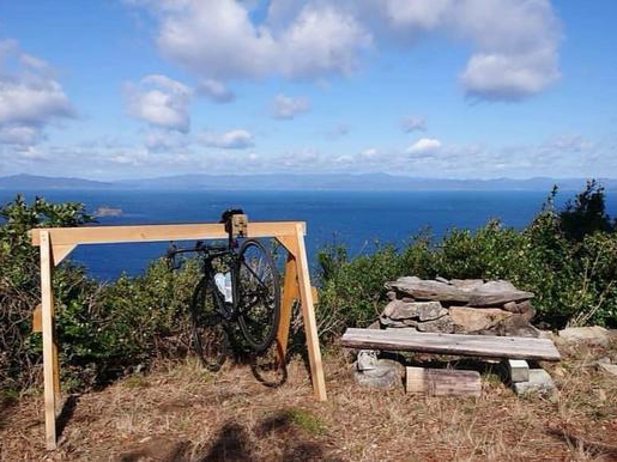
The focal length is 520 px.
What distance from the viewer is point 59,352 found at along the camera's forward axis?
4.76 meters

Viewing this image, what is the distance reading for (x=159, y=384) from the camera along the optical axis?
5.01 meters

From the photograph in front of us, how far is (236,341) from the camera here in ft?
18.0

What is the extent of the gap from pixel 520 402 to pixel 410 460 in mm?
1389

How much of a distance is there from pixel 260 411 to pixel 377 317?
255 centimetres

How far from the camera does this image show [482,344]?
4.71 m

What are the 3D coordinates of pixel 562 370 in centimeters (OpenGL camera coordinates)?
(252, -139, -507)

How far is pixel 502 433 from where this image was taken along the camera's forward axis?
3.83 m

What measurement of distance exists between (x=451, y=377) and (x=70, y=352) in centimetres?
348

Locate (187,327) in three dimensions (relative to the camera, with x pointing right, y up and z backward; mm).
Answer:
(-1284, -1027, -5596)

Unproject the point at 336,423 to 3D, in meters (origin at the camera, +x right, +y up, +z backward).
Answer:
(0.22, -1.52, -4.10)

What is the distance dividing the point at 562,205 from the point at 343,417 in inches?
254

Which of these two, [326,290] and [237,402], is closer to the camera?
[237,402]

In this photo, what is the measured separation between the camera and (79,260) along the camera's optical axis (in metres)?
5.81

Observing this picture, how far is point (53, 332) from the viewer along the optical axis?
3.87m

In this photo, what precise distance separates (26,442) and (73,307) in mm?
1299

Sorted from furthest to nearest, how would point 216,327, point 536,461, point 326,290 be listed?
1. point 326,290
2. point 216,327
3. point 536,461

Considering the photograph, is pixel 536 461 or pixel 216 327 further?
pixel 216 327

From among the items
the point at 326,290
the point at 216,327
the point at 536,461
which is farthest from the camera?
the point at 326,290

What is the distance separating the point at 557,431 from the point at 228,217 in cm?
311

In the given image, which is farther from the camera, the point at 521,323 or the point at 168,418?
the point at 521,323

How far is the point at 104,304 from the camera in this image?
5.31m

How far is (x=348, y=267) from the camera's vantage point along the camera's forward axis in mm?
7791
